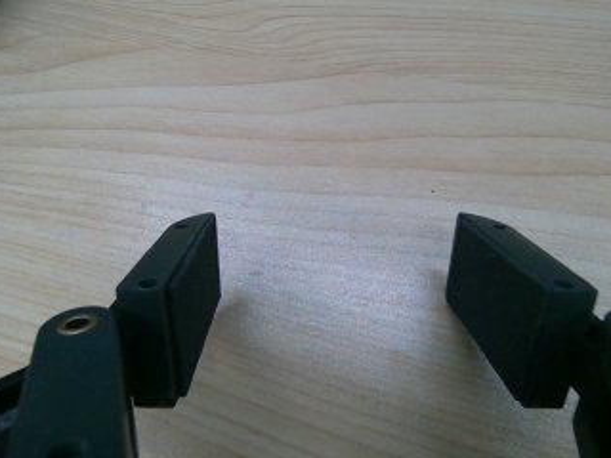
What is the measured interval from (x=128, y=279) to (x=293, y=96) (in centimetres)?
9.9

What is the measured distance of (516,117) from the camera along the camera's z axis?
136 mm

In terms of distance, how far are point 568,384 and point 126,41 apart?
0.184 meters

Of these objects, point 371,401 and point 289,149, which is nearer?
point 371,401

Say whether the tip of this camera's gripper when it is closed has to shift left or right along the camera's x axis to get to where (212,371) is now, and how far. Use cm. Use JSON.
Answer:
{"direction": "left", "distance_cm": 3.0}

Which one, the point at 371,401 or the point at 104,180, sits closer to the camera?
the point at 371,401

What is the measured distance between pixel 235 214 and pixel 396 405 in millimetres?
67

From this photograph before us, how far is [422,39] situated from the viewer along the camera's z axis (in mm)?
158

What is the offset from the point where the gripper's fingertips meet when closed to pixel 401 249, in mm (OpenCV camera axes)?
(19, -1, 2)

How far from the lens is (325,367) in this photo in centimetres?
10.0

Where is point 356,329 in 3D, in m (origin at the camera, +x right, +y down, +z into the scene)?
(0.013, 0.025, 0.104)

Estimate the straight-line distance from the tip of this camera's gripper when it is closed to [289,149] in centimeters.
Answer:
4.1

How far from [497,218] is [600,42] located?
9.1 centimetres

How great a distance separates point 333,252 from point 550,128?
8.3 centimetres

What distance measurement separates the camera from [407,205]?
12.2 centimetres

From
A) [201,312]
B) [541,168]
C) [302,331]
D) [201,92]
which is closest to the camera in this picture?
[201,312]

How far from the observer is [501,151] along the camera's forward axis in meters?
0.130

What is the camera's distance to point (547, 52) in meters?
0.151

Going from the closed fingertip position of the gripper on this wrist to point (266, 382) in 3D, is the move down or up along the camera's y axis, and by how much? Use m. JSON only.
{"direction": "down", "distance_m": 0.030}

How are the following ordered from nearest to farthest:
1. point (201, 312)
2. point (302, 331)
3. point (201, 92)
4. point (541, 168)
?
1. point (201, 312)
2. point (302, 331)
3. point (541, 168)
4. point (201, 92)

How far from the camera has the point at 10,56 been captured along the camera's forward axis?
16.7cm

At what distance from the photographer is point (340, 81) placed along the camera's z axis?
0.488ft

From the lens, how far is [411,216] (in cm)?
12.0

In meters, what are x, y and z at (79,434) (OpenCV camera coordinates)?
(-0.025, 0.022, 0.045)

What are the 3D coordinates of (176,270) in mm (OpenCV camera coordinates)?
(-22, 7, 72)
